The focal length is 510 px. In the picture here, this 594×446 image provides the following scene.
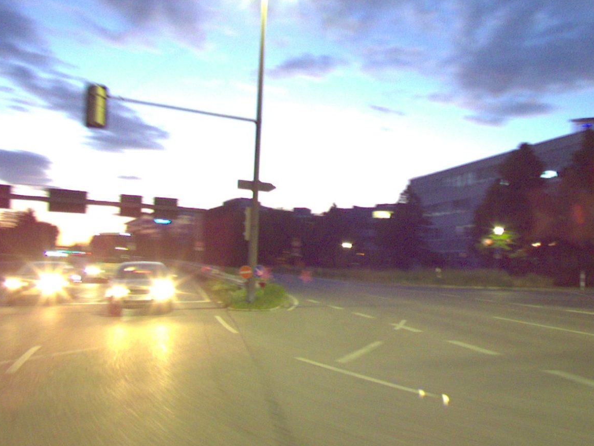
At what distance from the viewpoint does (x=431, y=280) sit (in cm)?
3224

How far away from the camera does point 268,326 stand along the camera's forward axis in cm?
1235

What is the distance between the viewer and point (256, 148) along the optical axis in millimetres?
17881

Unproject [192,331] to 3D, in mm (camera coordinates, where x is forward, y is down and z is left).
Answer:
(11744, 2358, 2301)

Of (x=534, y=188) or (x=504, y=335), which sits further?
(x=534, y=188)

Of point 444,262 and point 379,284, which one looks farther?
point 444,262

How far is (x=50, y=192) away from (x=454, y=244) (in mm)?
45313

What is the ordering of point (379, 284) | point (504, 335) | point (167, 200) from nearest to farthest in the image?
point (504, 335) < point (379, 284) < point (167, 200)

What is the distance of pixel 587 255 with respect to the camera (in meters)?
41.1

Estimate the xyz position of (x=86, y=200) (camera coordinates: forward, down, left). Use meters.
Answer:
(54.47, -2.08, 20.82)

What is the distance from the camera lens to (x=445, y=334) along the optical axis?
36.1ft

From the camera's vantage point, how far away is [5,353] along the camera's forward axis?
897 centimetres

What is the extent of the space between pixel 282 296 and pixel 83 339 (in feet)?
30.6

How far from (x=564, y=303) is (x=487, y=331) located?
36.2ft

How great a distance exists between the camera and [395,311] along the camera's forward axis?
16.4m

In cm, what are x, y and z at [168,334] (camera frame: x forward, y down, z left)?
(1128, 232, 270)

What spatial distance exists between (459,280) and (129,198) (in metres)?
37.5

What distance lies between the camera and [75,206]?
5392 cm

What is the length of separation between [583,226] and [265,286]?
26702mm

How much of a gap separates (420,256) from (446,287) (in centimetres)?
2823

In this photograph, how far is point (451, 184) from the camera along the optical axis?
73.7 metres

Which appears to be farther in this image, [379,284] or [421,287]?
[379,284]

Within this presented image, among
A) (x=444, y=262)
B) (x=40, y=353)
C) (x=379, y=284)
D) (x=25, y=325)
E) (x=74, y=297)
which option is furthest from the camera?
(x=444, y=262)
